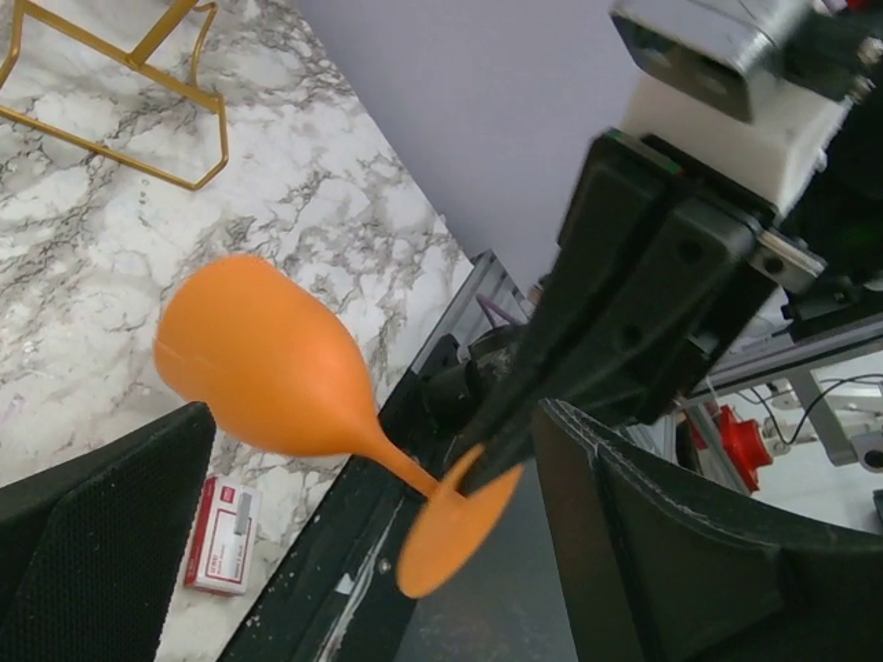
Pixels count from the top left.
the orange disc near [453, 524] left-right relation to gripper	right
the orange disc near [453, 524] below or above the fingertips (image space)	below
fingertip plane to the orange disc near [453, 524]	1cm
